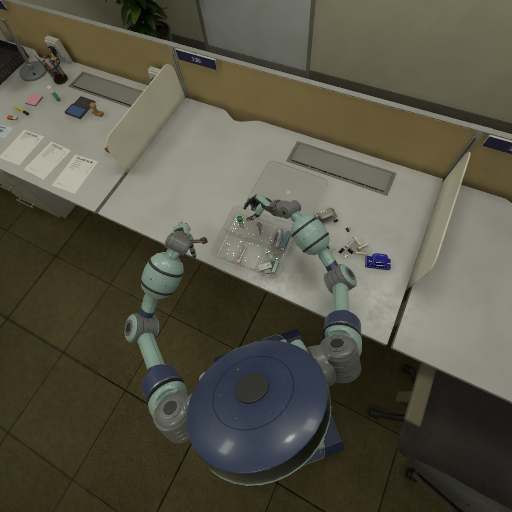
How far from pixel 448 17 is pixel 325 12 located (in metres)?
0.815

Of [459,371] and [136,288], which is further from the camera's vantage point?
[136,288]

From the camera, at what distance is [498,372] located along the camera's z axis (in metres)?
1.135

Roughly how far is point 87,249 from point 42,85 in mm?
1058

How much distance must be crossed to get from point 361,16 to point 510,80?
1.097 metres

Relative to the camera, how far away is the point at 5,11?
75.28 inches

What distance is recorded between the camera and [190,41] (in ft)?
10.125

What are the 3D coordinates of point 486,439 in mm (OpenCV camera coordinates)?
(931, 741, 1295)

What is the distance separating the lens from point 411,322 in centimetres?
122.5

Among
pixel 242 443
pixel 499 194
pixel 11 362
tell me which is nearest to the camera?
pixel 242 443

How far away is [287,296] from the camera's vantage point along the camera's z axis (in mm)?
1302

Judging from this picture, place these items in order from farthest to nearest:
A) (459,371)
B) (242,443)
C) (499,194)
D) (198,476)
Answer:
(198,476)
(499,194)
(459,371)
(242,443)

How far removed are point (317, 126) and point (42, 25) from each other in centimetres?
172.4

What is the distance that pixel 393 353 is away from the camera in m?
1.889

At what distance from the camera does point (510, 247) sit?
131.4 centimetres

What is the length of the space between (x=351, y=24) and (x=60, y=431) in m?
3.278

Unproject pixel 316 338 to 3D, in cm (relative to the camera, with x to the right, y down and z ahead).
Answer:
(36.9, 50.3, 195.6)

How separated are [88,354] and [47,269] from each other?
726mm

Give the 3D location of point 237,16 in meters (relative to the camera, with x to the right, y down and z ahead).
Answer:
(-0.154, -1.990, 2.665)

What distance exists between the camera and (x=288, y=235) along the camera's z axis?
1.376 m

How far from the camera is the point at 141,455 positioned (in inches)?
69.95

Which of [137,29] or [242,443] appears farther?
[137,29]

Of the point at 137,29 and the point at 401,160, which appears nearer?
the point at 401,160
